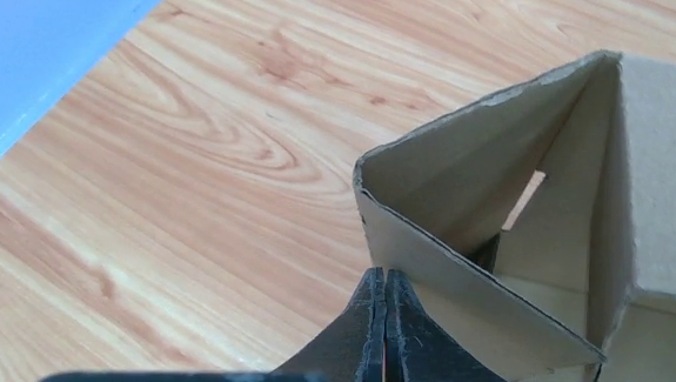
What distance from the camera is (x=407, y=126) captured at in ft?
1.031

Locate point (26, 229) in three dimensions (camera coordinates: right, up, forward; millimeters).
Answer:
(-176, -23, 305)

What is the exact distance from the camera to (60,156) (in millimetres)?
326

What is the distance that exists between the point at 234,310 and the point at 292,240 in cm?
4.9

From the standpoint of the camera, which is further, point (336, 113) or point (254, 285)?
point (336, 113)

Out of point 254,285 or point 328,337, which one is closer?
point 328,337

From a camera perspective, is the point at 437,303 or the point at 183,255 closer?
the point at 437,303

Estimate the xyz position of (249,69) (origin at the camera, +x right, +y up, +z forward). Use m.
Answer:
(-0.056, 0.079, 0.345)

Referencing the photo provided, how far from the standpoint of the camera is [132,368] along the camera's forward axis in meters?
0.263

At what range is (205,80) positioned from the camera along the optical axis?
34.4 cm

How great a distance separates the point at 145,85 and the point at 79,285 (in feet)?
0.440

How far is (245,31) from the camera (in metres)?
0.361

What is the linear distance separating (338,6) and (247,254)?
189mm

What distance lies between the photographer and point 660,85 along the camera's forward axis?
0.093 metres

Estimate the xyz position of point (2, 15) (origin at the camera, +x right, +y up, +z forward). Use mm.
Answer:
(-205, 107, 340)

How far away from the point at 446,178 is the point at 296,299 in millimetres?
164

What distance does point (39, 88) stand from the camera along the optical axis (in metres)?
0.354

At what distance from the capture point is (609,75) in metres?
0.100

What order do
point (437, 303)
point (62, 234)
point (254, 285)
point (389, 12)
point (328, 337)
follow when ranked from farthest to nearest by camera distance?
1. point (389, 12)
2. point (62, 234)
3. point (254, 285)
4. point (437, 303)
5. point (328, 337)

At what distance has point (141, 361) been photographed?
0.264 metres

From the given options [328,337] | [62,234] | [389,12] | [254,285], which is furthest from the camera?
[389,12]

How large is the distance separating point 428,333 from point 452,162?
45mm

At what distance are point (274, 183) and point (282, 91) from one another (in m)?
0.067
